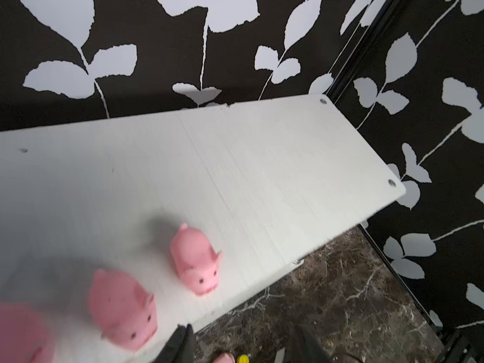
find the forward offset of the pink pig near (121, 305) from the fingertips along the approach axis
[A] 2.0 cm
[B] 3.5 cm
[B]
In this wrist-cam shot, is the pink pig near (121, 305) on the left or the right side of the fingers?
[A] right
[B] left
[B]
